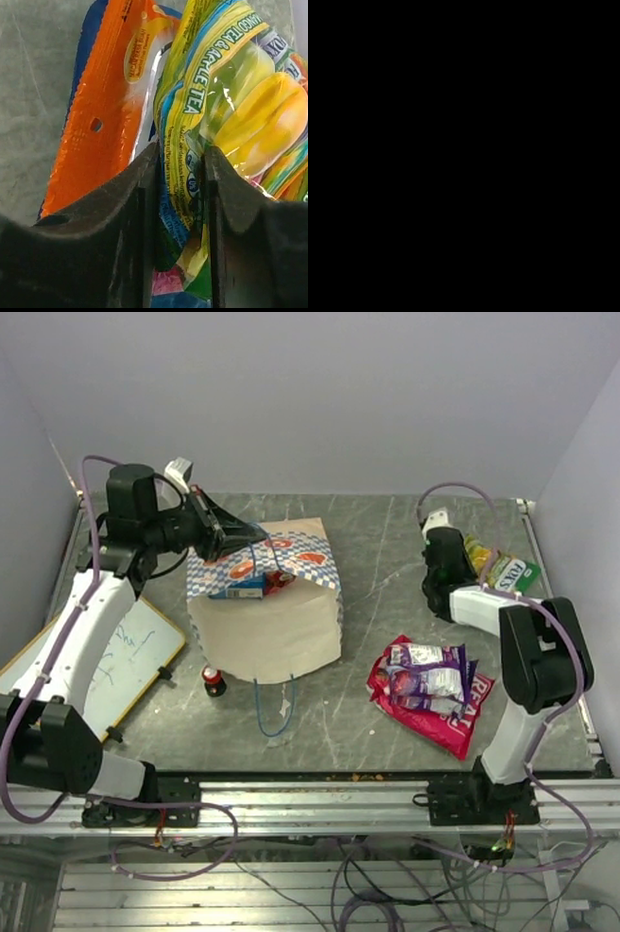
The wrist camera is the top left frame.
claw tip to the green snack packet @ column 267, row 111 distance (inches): 1.3
